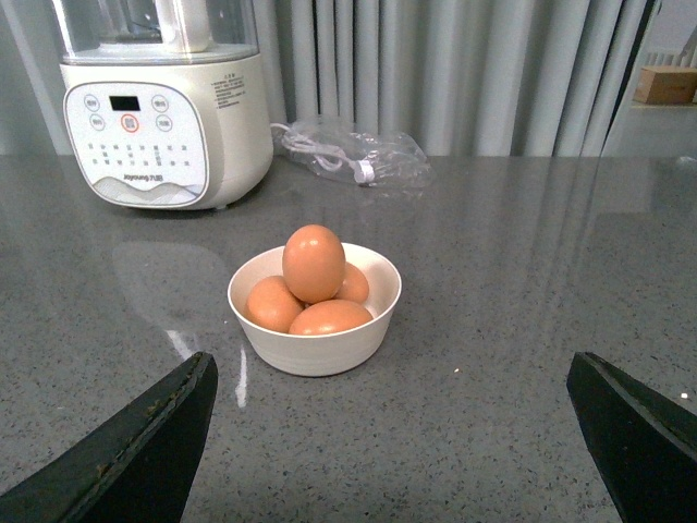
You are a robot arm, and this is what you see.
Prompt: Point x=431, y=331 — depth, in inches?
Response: Looks like 12.9 in.

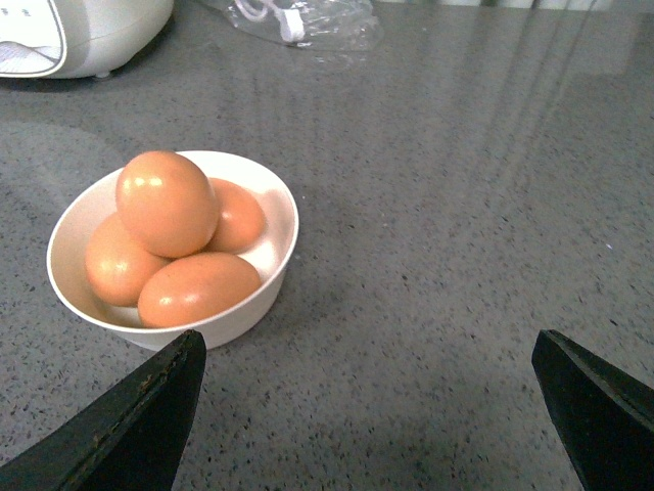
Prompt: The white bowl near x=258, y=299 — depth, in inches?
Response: Looks like 7.1 in.

